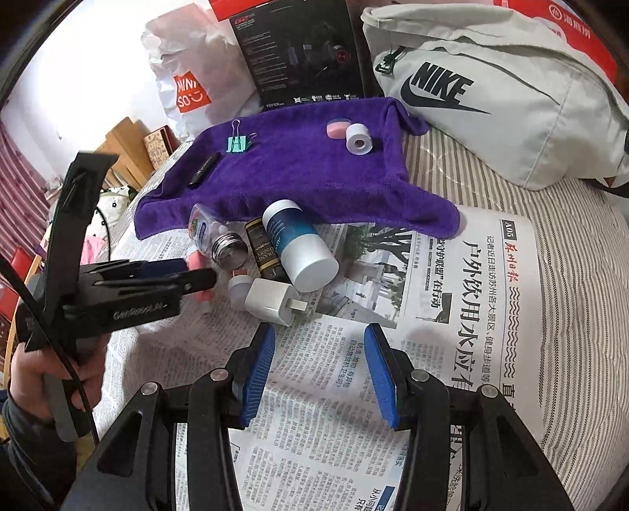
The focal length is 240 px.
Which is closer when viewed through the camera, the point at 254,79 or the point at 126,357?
the point at 126,357

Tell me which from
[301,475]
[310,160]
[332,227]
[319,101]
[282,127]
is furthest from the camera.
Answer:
[319,101]

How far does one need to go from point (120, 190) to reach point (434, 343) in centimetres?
143.7

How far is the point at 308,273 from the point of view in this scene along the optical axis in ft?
0.535

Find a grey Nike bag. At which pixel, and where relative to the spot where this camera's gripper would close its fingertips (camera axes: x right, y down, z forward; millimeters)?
[491,98], offset (170, -204, 19)

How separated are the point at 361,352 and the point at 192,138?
1.813 ft

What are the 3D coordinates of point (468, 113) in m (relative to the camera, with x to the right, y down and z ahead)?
(0.163, -0.169, 0.187)

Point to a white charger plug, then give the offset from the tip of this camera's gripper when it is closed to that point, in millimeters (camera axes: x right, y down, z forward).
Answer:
(271,301), offset (-33, -14, 29)

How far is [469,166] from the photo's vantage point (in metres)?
0.221

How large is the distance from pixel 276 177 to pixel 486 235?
228 mm

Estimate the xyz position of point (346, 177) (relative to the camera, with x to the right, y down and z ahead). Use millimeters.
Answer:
(28, -93, 238)

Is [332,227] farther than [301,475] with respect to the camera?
Yes

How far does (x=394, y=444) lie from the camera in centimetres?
10.8

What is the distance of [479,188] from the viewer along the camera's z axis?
0.663ft

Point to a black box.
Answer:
(303, 51)

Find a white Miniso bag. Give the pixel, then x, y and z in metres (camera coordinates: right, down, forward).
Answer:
(189,87), at (-0.238, -0.330, 0.300)

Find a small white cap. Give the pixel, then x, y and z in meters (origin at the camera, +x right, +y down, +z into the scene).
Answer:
(240,289), at (-0.060, 0.017, 0.176)

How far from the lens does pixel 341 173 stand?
24.4cm

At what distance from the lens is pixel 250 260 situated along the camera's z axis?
216 millimetres

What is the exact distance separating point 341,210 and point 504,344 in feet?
0.544

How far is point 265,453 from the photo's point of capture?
12.1 cm

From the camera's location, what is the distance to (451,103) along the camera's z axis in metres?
0.200
